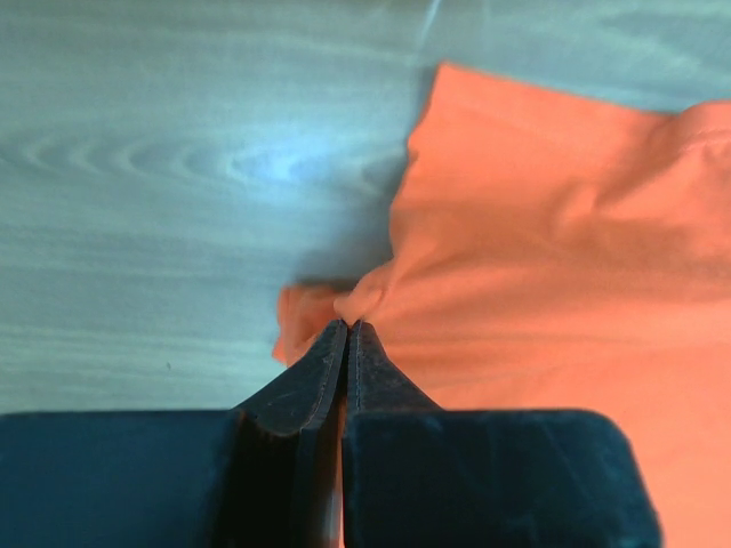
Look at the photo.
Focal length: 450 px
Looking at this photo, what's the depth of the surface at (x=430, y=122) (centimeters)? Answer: It's about 20.9 centimeters away.
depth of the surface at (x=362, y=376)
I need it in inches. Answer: Maybe 3.8 inches.
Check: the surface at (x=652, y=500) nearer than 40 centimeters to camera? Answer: Yes.
